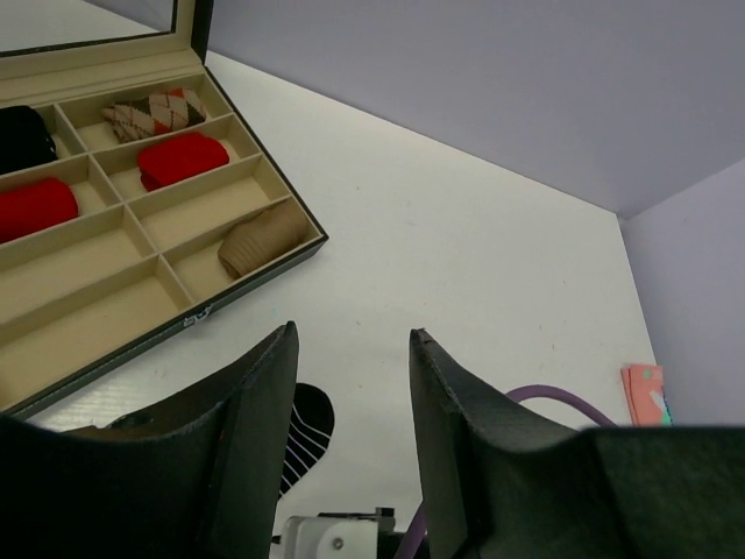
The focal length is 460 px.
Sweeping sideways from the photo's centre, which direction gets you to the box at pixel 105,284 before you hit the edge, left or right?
left
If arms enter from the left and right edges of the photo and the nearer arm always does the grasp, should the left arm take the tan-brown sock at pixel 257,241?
yes
